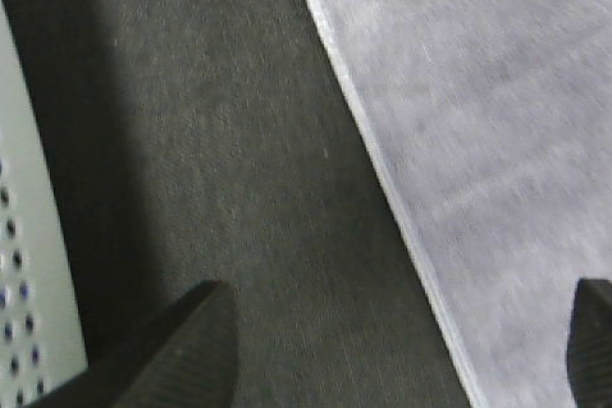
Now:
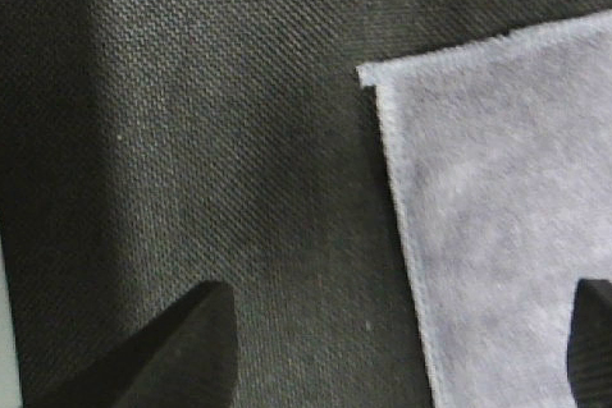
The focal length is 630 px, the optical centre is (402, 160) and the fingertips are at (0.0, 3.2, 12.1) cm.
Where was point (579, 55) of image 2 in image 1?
out of view
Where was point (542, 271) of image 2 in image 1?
[452, 79]
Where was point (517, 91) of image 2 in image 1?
out of view
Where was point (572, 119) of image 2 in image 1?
out of view
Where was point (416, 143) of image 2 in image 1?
out of view
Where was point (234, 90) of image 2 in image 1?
out of view
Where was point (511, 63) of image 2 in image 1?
out of view
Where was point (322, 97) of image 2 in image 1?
out of view
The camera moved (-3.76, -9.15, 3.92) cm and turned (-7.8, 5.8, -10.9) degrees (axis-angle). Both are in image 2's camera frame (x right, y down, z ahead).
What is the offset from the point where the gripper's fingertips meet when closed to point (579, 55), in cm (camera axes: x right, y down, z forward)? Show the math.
Same point in image 1: out of view, so can't triangulate
Estimated depth ~ 17.8 cm
Right of the camera = (x - centre x) * depth / focal length = (579 - 402) * 17.8 / 630 = 5.0 cm
Down from the camera = (y - centre y) * depth / focal length = (55 - 160) * 17.8 / 630 = -3.0 cm
From the fingertips = (right, down, depth) - fingertips = (5.0, -3.0, 17.8) - (0.0, 3.2, 12.1) = (5.0, -6.2, 5.7) cm
Between the fingers? no
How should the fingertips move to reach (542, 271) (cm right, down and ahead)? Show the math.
Same point in image 1: (452, 79)
Lens distortion: small
With the camera's turn undone = (452, 79) rotated by (7.8, -5.8, 10.9) degrees = (412, -4)
Disparity in y = -4 - 271 = -275 px
Pixels from centre = -4 - 160 = -164 px
Depth = (focal length * move down - pixels from centre * move ahead) / disparity = (630 * (-9.15) - (-164) * 3.92) / (-275) = (-5764.5 - (-642.88)) / (-275) = -5121.62 / (-275) = 18.6 cm
Right of the camera = (x - centre x) * depth / focal length = (542 - 402) * 18.6 / 630 = 4.1 cm
Down from the camera = (y - centre y) * depth / focal length = (271 - 160) * 18.6 / 630 = 3.3 cm
From the fingertips = (right, down, depth) - fingertips = (4.1, 3.3, 18.6) - (0.0, 3.2, 12.1) = (4.1, 0.1, 6.5) cm
Between the fingers? no
